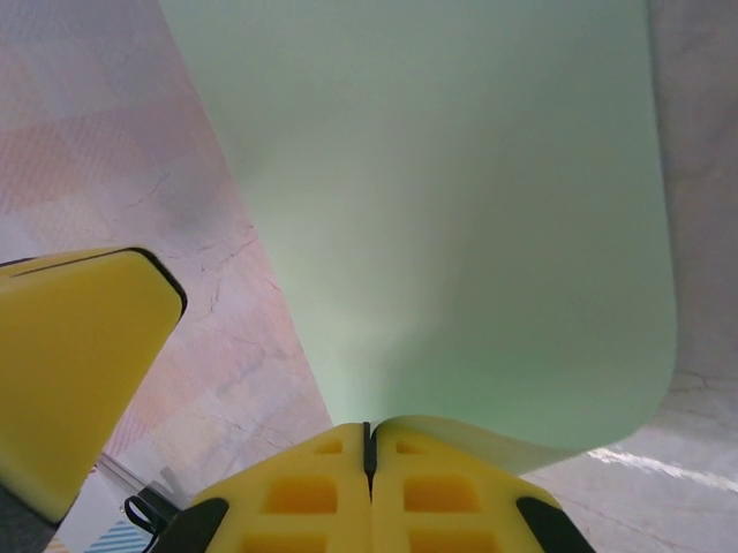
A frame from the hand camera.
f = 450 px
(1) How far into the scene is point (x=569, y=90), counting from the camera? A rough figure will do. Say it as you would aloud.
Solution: Seven centimetres
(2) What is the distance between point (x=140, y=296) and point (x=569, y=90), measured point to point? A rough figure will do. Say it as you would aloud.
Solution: Eight centimetres
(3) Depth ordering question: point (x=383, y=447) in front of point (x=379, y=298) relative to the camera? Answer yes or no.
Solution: Yes
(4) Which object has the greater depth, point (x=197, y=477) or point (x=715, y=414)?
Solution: Point (x=197, y=477)
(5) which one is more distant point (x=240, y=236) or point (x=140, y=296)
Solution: Point (x=240, y=236)
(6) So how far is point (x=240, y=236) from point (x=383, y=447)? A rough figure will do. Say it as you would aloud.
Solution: Eight centimetres
